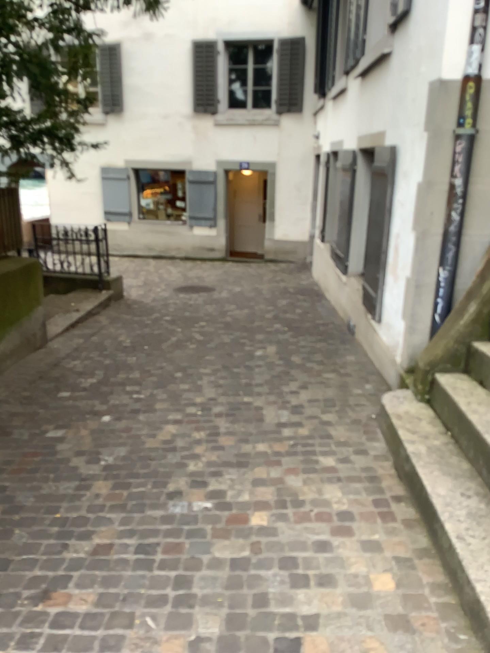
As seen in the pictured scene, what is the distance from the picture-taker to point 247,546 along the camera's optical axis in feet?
7.72

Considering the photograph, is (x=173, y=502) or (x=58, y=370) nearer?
(x=173, y=502)

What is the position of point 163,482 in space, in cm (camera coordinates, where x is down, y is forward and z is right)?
(88, 289, -43)

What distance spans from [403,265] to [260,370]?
1.51 meters

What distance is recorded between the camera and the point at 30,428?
362 cm

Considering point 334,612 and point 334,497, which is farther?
point 334,497

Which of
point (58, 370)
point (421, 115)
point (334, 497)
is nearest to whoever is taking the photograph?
point (334, 497)

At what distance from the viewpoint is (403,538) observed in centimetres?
237

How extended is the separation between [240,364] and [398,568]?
111 inches

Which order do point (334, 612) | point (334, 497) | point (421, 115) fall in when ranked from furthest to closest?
point (421, 115) > point (334, 497) > point (334, 612)

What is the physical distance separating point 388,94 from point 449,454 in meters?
3.34

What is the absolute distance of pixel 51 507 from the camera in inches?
105

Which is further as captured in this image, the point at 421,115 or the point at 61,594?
the point at 421,115

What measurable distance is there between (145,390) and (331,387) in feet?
4.84

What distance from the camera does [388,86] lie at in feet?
15.5

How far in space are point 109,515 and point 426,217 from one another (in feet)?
8.81

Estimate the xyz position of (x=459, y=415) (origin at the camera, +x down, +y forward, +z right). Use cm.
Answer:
(51, 285, 114)

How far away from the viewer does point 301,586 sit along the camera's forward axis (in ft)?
6.88

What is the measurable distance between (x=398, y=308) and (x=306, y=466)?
5.17ft

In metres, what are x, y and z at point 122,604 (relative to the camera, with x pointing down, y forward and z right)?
(1.07, 2.03, -0.46)

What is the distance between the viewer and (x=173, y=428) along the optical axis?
11.7 feet

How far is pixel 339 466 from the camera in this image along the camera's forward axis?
299 cm

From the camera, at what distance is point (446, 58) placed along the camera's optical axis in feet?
10.5
